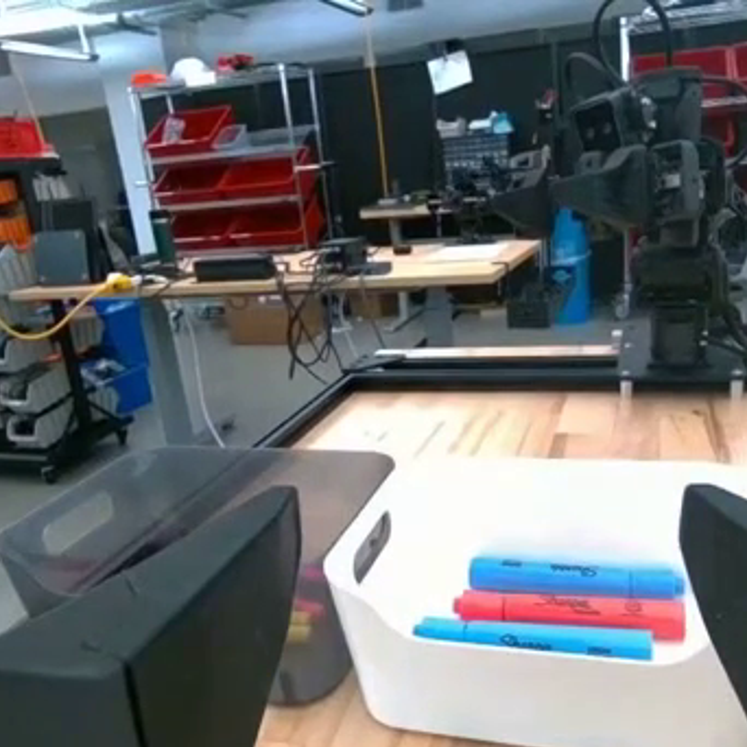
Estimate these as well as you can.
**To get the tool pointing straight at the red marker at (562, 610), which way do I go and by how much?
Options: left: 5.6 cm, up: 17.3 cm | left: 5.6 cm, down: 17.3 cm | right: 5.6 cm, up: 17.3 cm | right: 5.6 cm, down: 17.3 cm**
right: 5.6 cm, down: 17.3 cm

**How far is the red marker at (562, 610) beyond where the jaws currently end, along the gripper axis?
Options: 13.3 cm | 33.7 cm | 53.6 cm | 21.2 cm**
21.2 cm

